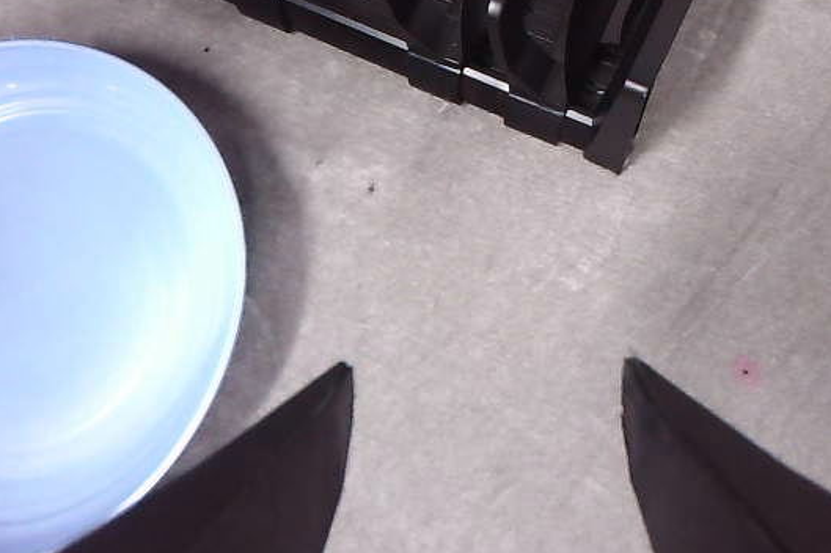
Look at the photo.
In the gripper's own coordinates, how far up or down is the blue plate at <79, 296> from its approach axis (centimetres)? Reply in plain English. In the gripper frame, the vertical correction needed to align with the blue plate at <79, 296> is 6.0 cm down.
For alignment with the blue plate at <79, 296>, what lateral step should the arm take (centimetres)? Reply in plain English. I need to move sideways to line up with the blue plate at <79, 296>, and the move is 16.1 cm left.
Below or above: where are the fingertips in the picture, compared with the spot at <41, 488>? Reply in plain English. The fingertips appear above the spot at <41, 488> in the picture.
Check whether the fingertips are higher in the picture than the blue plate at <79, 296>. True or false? False.
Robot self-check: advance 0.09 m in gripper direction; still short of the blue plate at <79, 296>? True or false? True.
